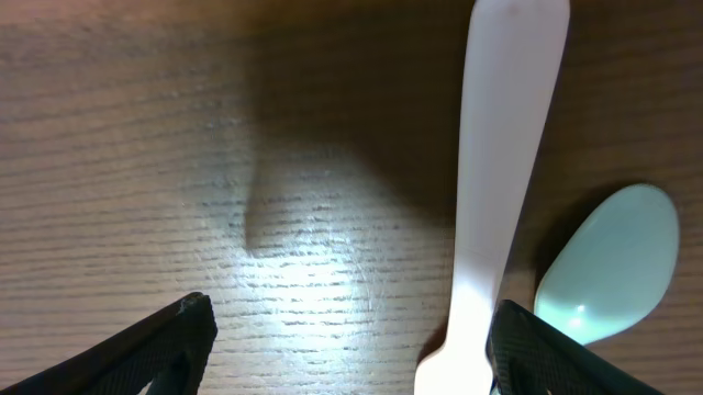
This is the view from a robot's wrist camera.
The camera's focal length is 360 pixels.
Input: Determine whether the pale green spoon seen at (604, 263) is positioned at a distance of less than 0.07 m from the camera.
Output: No
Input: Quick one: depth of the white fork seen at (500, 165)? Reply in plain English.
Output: The estimated depth of the white fork seen at (500, 165) from the camera is 0.096 m.
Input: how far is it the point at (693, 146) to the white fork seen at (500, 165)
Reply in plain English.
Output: The straight-line distance between the point at (693, 146) and the white fork seen at (500, 165) is 0.052 m.
